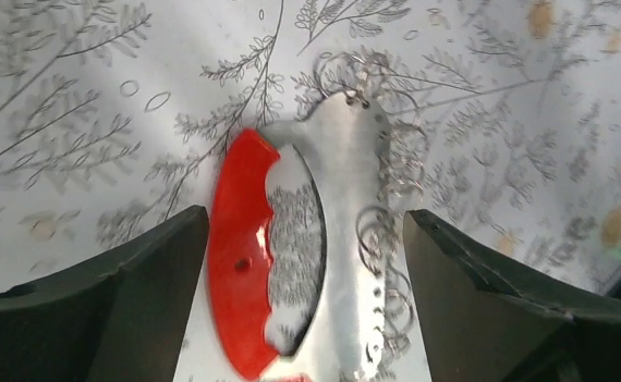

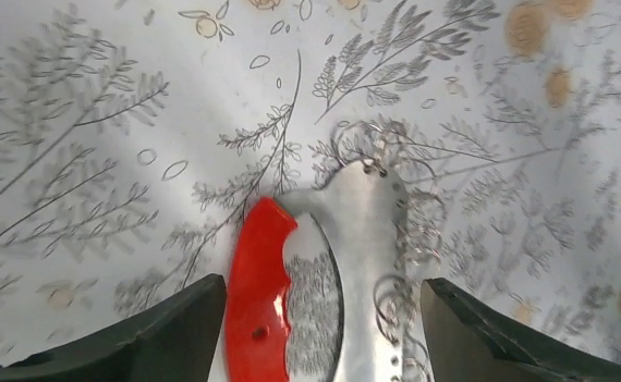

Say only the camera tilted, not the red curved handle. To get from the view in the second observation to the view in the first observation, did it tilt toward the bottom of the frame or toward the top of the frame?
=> toward the bottom of the frame
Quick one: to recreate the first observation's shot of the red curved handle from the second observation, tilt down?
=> yes
